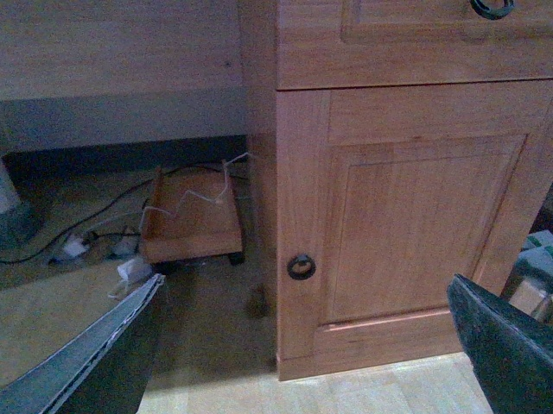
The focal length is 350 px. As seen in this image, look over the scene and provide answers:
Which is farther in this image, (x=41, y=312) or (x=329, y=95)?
(x=41, y=312)

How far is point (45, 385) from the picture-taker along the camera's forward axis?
6.1cm

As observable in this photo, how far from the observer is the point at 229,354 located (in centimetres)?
69.2

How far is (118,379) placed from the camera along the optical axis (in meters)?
0.075

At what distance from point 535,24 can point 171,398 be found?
2.487 ft

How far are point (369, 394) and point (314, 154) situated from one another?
0.460 m

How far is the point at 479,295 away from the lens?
0.289ft

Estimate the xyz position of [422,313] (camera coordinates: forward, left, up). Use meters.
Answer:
(0.572, -0.244, -0.172)

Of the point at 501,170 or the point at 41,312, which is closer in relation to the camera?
the point at 501,170

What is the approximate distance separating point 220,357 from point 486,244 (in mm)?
521

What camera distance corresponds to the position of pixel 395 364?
651mm

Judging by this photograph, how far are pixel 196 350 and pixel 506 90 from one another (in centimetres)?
68.4

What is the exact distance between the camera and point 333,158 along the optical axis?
0.393 metres

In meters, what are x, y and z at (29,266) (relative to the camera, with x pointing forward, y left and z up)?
(0.884, 0.640, -0.143)

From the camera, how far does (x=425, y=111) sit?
387 millimetres

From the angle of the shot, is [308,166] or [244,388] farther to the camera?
[244,388]

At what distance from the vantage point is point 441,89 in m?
0.379

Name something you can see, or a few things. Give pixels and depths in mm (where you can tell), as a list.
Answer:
- ring handle [301,266]
- cabinet door [406,216]: 453 mm
